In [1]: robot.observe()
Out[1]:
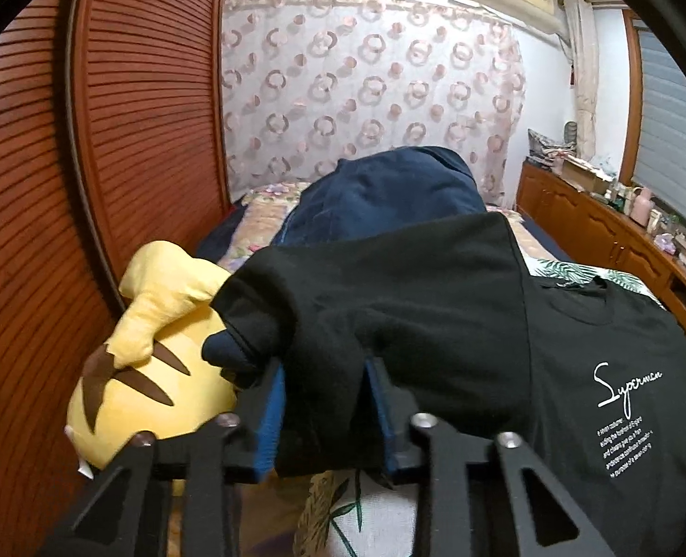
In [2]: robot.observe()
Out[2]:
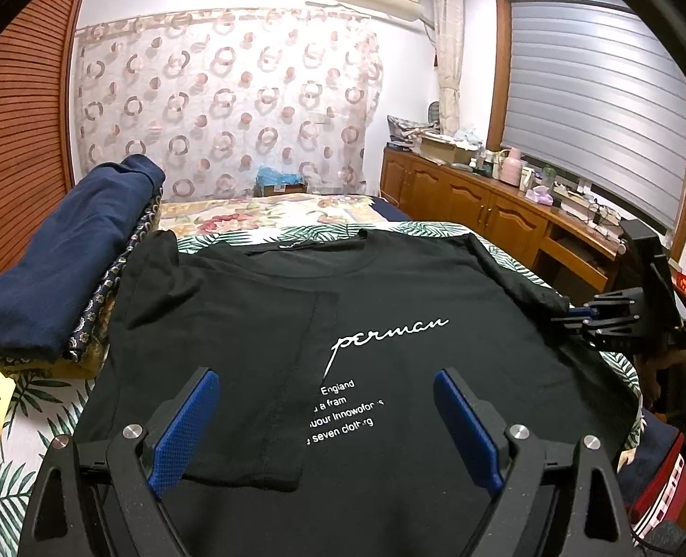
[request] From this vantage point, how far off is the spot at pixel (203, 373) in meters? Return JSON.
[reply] {"estimate_m": 0.103}
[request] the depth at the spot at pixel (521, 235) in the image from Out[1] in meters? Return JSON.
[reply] {"estimate_m": 1.164}
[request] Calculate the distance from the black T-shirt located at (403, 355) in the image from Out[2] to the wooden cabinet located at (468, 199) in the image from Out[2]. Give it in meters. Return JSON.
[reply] {"estimate_m": 1.605}
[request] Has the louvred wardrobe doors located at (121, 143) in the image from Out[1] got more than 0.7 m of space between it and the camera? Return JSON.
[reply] {"estimate": false}
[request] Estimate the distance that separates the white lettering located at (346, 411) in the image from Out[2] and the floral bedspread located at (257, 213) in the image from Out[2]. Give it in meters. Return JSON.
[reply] {"estimate_m": 1.183}
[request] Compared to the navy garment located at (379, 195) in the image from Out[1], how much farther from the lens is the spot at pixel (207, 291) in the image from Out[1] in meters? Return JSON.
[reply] {"estimate_m": 0.114}
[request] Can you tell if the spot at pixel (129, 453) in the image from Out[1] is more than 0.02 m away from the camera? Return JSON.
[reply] {"estimate": true}
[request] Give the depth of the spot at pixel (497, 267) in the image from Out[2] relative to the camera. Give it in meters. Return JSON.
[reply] {"estimate_m": 0.358}
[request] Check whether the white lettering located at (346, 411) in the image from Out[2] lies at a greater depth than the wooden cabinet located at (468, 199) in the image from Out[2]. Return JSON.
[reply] {"estimate": false}
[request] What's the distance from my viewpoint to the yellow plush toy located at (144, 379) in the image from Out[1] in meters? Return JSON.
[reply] {"estimate_m": 0.247}
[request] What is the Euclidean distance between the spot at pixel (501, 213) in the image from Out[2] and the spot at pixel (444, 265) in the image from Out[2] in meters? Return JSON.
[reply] {"estimate_m": 1.286}
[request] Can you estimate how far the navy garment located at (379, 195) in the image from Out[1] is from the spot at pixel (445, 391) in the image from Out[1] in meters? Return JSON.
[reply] {"estimate_m": 0.174}
